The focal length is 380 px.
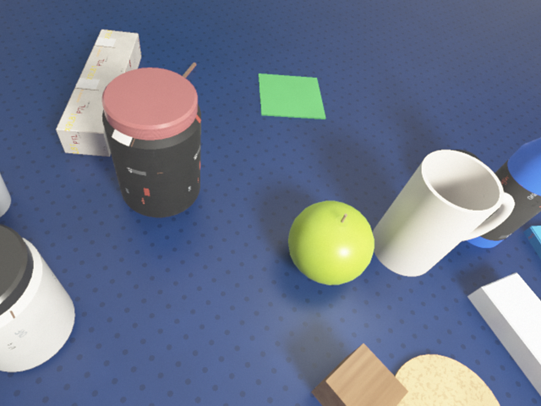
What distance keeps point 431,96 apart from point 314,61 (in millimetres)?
177

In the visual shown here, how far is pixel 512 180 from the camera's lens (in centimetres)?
35.5

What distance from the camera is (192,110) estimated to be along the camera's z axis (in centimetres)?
29.6

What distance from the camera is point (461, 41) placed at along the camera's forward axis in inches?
26.62

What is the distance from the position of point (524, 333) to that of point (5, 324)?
0.395 meters

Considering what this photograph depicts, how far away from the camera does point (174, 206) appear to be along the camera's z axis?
1.186ft

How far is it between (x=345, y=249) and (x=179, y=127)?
0.165 metres

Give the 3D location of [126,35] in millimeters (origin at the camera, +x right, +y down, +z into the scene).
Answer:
(-189, -218, 484)

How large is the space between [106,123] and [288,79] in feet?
1.007

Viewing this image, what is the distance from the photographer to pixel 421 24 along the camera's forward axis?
694 millimetres

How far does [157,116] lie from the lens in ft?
0.935

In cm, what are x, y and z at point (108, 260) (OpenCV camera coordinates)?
(-14.9, 5.3, 34.0)

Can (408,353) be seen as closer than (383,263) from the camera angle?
Yes

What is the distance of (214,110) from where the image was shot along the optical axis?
480 millimetres

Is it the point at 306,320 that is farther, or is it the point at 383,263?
the point at 383,263

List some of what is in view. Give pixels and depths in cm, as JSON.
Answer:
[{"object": "mug", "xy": [436, 220], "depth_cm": 31.2}, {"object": "box", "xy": [87, 94], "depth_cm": 41.0}]

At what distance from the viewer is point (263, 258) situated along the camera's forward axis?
0.367 metres
